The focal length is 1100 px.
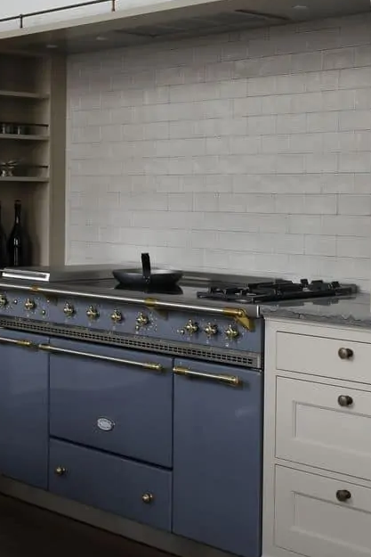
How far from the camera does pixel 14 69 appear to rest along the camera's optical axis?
238 inches

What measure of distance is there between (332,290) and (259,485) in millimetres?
846

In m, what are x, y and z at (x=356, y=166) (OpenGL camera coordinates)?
(0.71, 0.47, -4.58)

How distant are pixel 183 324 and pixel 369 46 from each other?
1378mm

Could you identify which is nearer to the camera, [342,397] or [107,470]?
[342,397]

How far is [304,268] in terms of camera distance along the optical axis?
15.8 ft

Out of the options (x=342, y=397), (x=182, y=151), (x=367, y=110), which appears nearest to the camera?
(x=342, y=397)

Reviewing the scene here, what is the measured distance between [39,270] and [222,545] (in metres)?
1.63

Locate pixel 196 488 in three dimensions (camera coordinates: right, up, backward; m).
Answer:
(0.04, -0.81, -4.26)

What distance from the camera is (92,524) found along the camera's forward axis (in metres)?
4.83

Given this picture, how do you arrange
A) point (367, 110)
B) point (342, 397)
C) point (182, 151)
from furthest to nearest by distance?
point (182, 151), point (367, 110), point (342, 397)

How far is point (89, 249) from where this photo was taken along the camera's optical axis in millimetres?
5934

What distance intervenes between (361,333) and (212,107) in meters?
1.84

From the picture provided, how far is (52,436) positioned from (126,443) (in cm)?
53

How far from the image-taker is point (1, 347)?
206 inches

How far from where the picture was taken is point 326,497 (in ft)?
12.6

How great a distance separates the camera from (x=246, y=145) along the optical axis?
5.01 metres

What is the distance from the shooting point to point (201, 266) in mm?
5276

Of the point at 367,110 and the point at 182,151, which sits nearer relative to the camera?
the point at 367,110

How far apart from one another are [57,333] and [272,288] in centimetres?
109

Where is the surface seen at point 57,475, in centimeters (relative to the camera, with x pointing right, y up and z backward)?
(-57, -87, -491)

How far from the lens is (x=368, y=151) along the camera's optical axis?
4.52 m

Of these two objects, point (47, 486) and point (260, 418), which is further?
point (47, 486)
